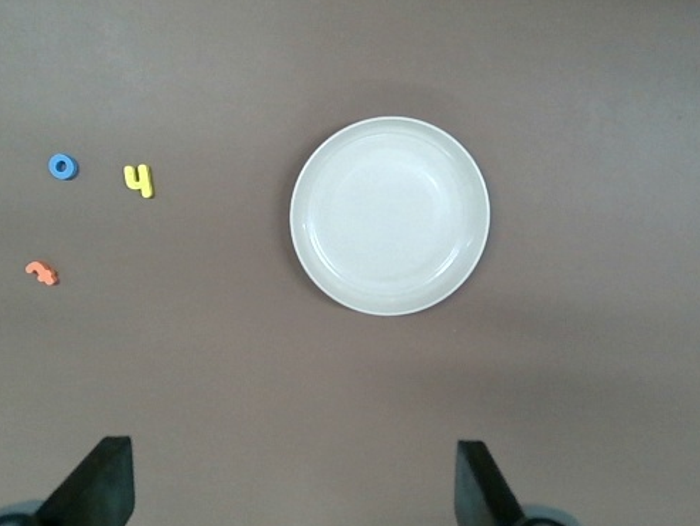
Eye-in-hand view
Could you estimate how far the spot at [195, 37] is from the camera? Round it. 53 cm
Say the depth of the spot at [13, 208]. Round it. 56 cm
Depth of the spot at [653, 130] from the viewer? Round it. 56 cm
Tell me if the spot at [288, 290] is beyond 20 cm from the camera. Yes
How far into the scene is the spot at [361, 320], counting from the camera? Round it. 59 cm
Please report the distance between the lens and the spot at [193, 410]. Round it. 60 cm
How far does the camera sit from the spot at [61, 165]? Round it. 55 cm
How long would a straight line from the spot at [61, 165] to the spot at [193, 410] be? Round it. 29 cm
